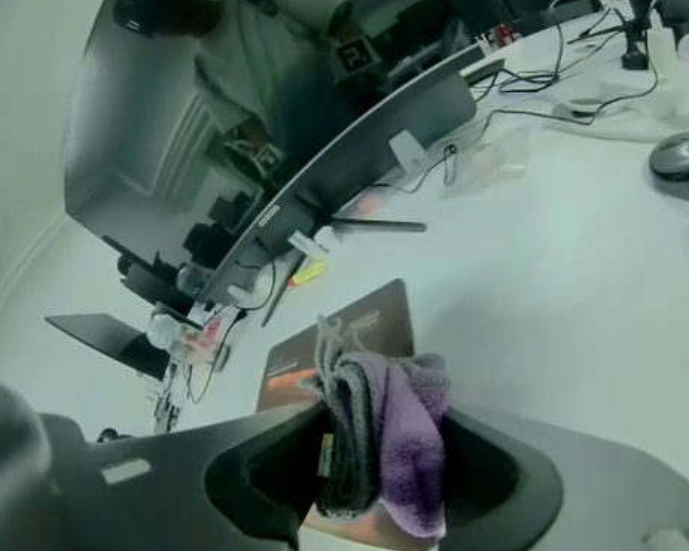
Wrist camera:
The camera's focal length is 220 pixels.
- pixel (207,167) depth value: 26.1 cm
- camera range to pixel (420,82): 17.2 cm
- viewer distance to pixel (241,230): 33.1 cm
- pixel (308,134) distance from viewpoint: 22.9 cm
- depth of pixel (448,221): 20.0 cm
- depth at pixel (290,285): 38.9 cm
